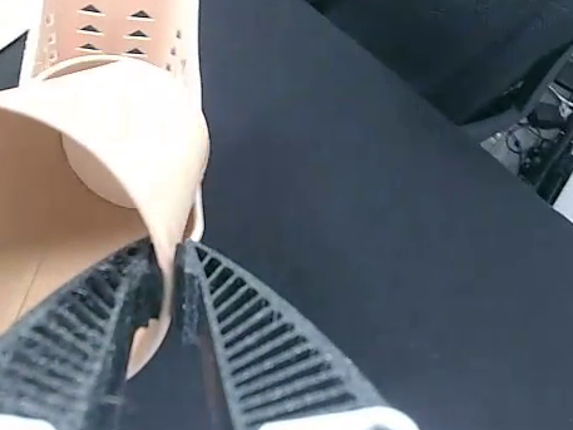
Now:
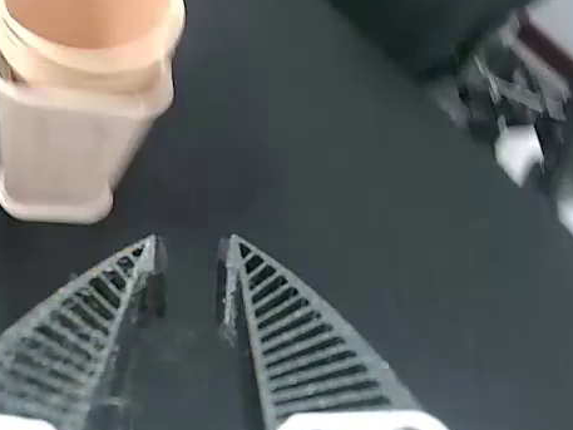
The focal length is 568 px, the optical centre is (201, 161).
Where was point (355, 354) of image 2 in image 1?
on the gripper
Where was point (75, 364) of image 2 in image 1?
on the gripper
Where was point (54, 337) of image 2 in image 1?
on the gripper
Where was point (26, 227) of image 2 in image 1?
hidden
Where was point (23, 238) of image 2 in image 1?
hidden
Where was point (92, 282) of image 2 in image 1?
on the gripper
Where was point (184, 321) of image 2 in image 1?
hidden
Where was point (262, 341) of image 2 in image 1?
on the gripper
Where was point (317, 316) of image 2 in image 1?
on the gripper
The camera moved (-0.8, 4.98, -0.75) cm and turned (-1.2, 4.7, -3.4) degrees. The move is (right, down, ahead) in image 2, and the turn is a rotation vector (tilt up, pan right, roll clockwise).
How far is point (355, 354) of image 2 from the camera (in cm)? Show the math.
Same point in image 1: it moves with the camera, so can't triangulate
Estimated depth ≈ 9.3 cm
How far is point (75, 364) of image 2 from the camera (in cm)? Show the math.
Same point in image 1: it moves with the camera, so can't triangulate
Estimated depth ≈ 9.2 cm
